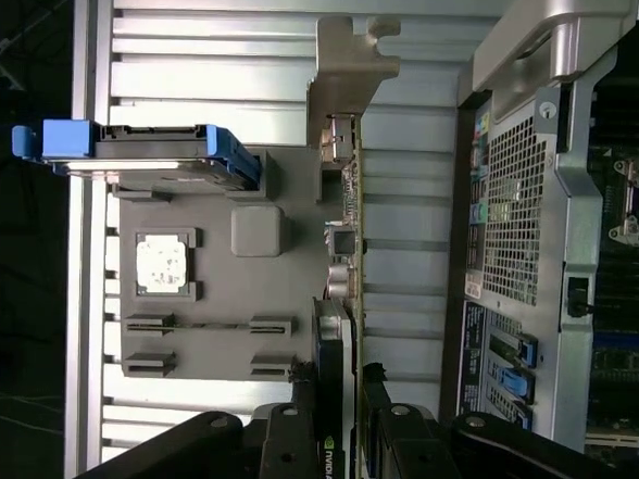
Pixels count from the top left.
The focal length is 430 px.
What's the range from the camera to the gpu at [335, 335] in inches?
about 5.5 in
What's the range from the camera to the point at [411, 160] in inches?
about 14.9 in
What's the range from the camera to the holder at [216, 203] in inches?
about 15.1 in
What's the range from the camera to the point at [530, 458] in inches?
about 3.4 in
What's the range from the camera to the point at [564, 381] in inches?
about 8.3 in
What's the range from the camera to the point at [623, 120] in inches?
about 13.9 in
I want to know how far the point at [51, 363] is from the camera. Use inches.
about 48.1 in
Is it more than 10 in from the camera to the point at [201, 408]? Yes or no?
yes
